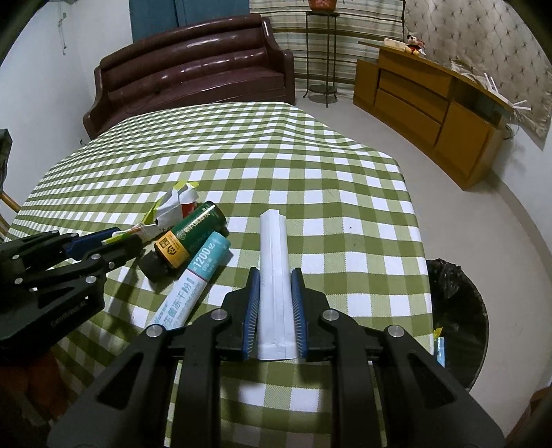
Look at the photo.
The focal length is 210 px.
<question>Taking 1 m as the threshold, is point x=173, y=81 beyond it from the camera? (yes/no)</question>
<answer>Yes</answer>
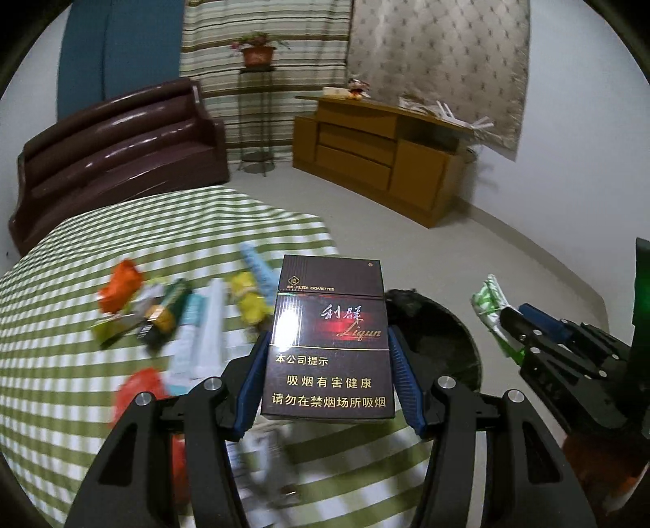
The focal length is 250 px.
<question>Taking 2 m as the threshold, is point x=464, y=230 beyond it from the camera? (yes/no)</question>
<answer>No</answer>
